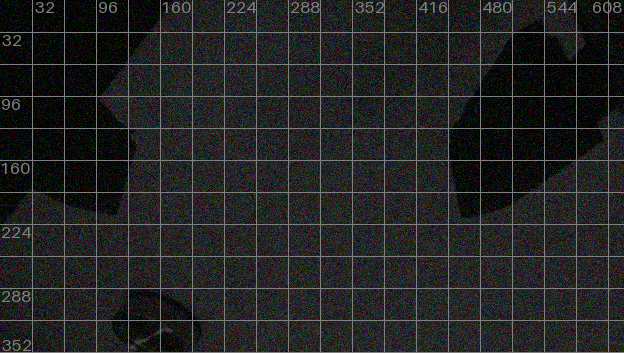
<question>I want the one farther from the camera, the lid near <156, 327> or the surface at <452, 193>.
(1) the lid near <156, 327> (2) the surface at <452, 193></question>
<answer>(1)</answer>
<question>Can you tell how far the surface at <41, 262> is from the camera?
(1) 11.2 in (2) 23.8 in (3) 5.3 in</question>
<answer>(1)</answer>
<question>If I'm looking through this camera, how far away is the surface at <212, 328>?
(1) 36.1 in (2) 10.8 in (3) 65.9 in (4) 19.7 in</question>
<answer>(2)</answer>
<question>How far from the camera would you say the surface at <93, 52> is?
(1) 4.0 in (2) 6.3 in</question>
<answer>(2)</answer>
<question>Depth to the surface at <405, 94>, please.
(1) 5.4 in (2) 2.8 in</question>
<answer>(1)</answer>
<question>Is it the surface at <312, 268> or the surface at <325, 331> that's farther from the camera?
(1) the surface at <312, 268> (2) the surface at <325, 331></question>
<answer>(2)</answer>
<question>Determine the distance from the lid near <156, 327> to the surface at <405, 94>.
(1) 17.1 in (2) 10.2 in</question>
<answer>(2)</answer>
